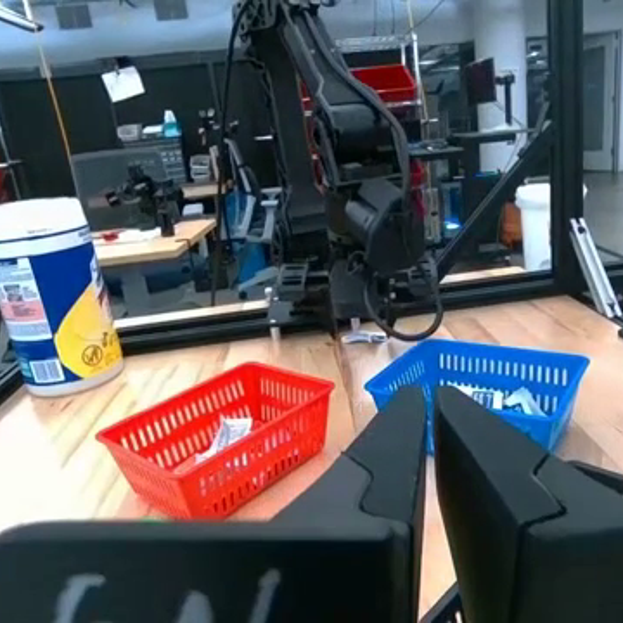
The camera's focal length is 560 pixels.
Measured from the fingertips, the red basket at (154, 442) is 385 millimeters away.
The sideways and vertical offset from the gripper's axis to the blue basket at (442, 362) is 45 millimeters to the right and 161 millimeters down.
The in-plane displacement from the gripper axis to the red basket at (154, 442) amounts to 188 millimeters to the left and 186 millimeters down.
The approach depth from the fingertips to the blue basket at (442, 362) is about 376 millimeters.
